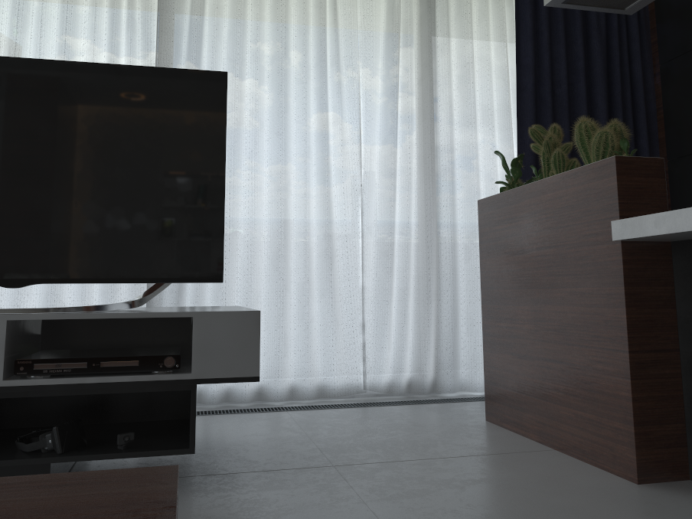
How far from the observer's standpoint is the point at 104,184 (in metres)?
2.12

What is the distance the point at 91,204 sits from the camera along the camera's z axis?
211 centimetres

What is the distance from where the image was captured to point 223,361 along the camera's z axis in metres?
1.98

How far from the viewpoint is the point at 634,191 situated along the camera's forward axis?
6.76ft

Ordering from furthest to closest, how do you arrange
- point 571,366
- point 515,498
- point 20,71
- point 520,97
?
1. point 520,97
2. point 571,366
3. point 20,71
4. point 515,498

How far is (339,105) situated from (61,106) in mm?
1817

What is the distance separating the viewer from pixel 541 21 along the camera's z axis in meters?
3.93

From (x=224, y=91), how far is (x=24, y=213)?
0.72 metres

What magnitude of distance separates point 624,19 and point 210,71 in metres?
3.00

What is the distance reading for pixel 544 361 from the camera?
250 cm

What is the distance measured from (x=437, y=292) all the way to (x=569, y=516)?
2087 millimetres

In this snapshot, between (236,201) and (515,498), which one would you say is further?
(236,201)

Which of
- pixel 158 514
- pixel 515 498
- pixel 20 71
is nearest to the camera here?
pixel 158 514

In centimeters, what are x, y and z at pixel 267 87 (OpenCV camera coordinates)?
(-43, -94, 364)

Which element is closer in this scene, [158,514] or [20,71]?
[158,514]

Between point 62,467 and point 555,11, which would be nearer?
point 62,467

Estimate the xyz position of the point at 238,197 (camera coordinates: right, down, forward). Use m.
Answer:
(-0.56, -0.33, 3.54)

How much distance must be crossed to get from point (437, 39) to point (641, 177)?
212cm

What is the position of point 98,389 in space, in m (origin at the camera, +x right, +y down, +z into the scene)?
(-0.67, 0.35, 1.90)

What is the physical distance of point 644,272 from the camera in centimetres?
205

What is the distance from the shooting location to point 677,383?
2055 millimetres

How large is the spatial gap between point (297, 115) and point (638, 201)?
6.80 ft

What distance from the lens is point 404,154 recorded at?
377cm
